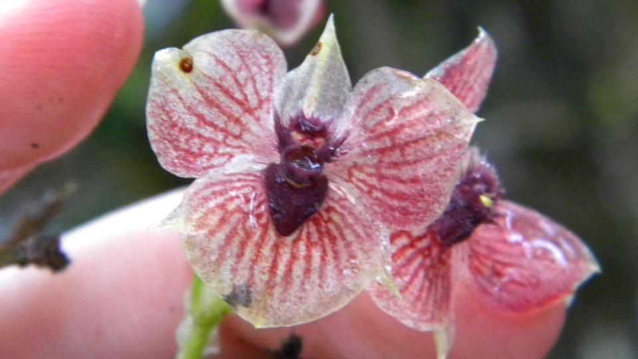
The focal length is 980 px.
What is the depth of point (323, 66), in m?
0.06
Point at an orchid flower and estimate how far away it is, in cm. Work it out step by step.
Position in the image: (298, 168)
Endpoints: (149, 133), (444, 203)
Size in the image = √((444 - 149)² + (203 - 133)²) = 303 px
Real size ≈ 1.8 cm
Depth = focal length · real size / size in the image = 980 · 1.8 / 303 = 5.8 cm
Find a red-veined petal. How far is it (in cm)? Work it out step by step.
Position in the image: (274, 257)
Endpoints: (170, 219), (373, 277)
Size in the image = √((373 - 170)² + (277 - 219)²) = 211 px
Real size ≈ 1.3 cm
Depth = focal length · real size / size in the image = 980 · 1.3 / 211 = 6.0 cm
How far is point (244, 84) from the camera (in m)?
0.06
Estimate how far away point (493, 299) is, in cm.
7.3
